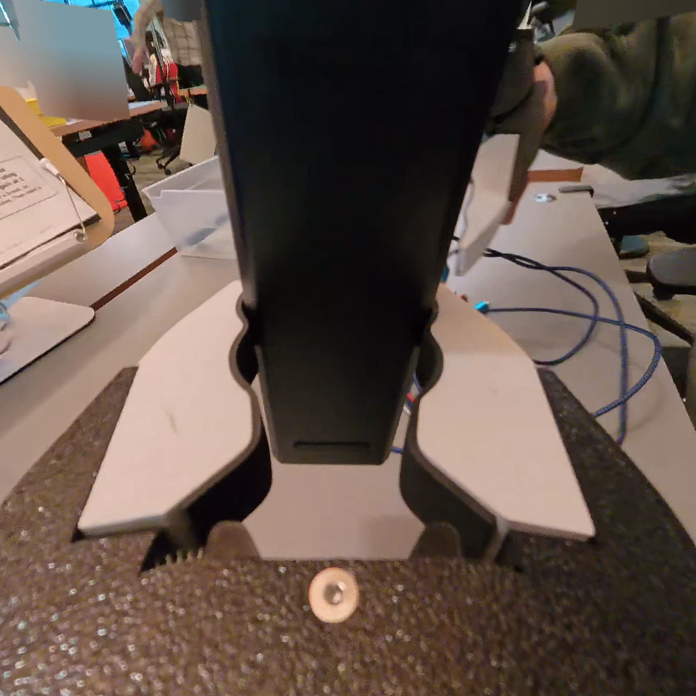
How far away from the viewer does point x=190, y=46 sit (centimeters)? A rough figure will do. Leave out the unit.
286
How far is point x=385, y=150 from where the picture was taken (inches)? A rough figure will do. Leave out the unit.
3
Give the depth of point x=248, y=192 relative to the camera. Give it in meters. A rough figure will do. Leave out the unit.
0.08
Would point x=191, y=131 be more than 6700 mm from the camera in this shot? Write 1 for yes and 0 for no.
0
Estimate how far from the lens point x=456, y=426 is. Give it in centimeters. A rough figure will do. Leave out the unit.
8
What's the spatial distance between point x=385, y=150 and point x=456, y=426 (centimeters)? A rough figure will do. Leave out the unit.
5
